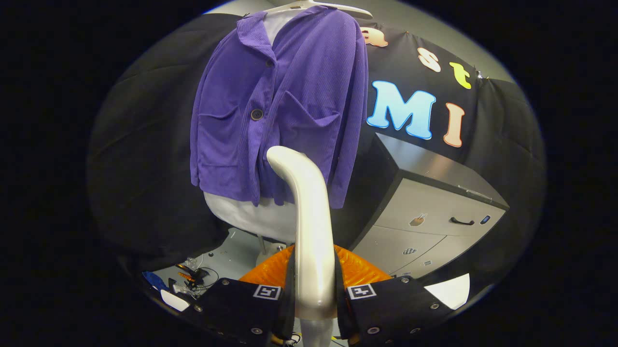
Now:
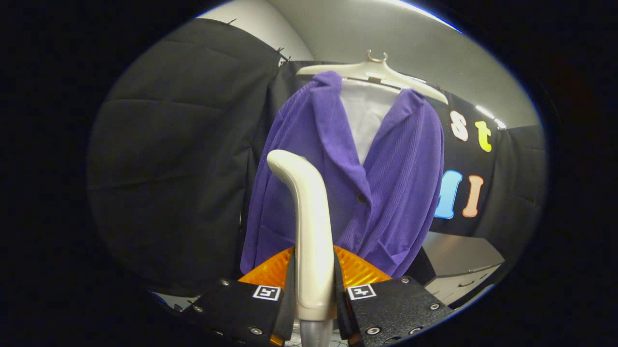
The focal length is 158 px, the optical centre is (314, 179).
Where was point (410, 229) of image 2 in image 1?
[331, 91]
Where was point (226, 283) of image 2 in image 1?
on the gripper
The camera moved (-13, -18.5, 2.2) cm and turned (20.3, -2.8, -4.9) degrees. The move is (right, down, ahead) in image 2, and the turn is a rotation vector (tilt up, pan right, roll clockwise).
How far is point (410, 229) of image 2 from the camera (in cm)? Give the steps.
Same point in image 1: (331, 91)
Lens distortion: too large to triangulate
Depth ~ 24.6 cm
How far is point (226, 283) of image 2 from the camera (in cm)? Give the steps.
Same point in image 1: it moves with the camera, so can't triangulate
Depth ~ 5.9 cm
